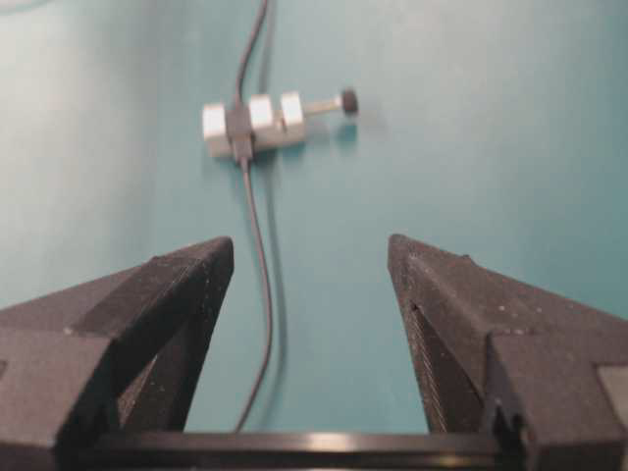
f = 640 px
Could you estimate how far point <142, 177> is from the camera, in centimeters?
Its depth is about 42.2 cm.
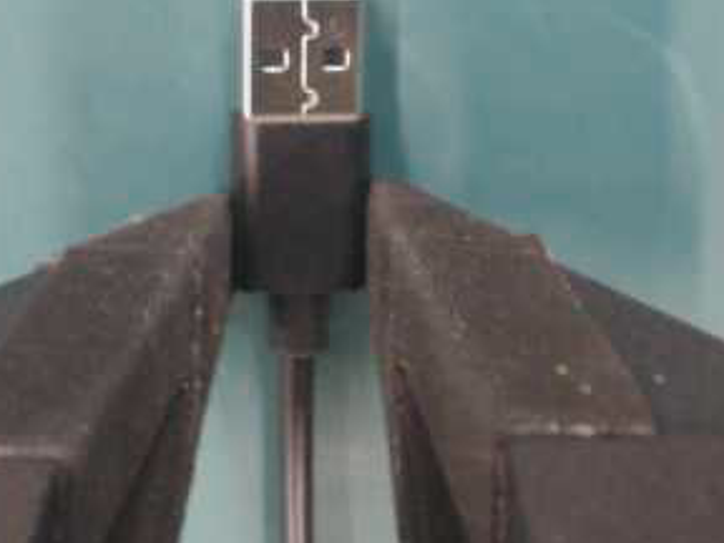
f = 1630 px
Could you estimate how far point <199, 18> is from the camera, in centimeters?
Its depth is about 14.5 cm.
